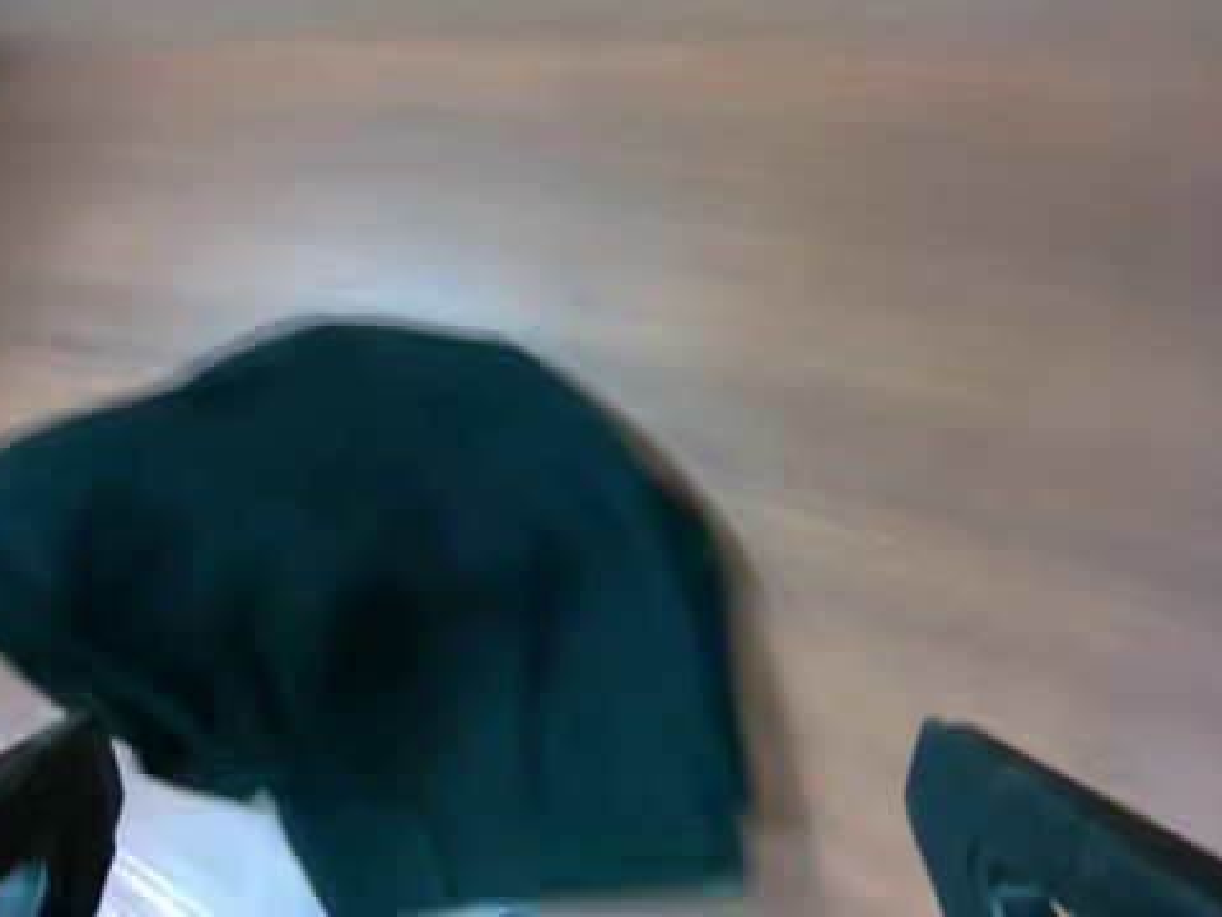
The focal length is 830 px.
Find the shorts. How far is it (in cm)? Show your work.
Location: (362, 599)
Edges: (4, 655), (724, 584)
Size in pixels = sqrt((724 - 4)^2 + (655 - 584)^2) = 723 px
Actual size ≈ 30.8 cm
Depth = focal length * actual size / size in pixels = 830 * 30.8 / 723 = 35.4 cm
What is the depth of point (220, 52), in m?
0.608
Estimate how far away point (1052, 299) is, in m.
0.351
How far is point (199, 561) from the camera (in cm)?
37.2
